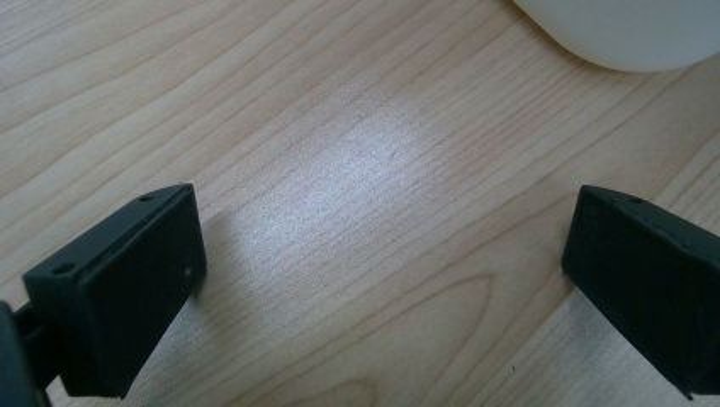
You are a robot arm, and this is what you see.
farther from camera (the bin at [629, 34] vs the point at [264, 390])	bin at [629, 34]
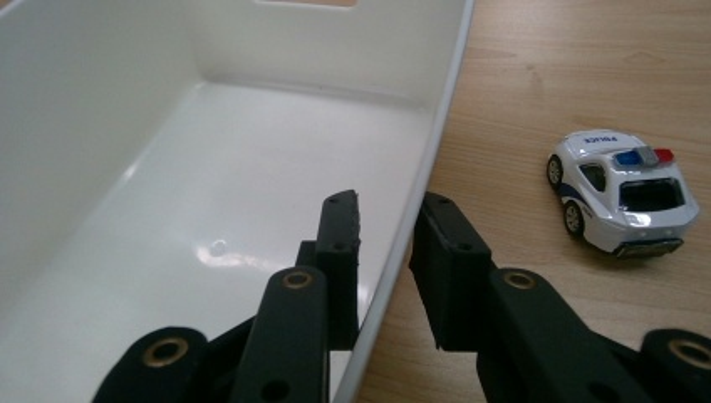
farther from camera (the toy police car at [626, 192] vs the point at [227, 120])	point at [227, 120]
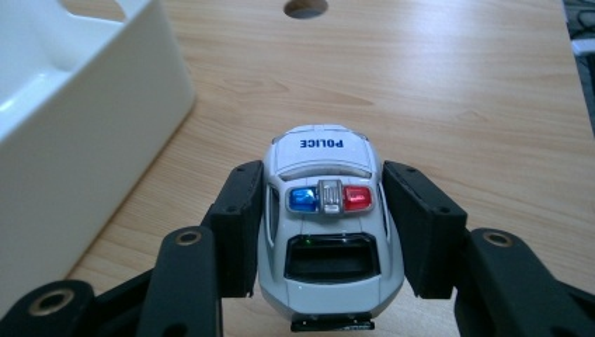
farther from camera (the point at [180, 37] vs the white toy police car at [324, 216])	point at [180, 37]
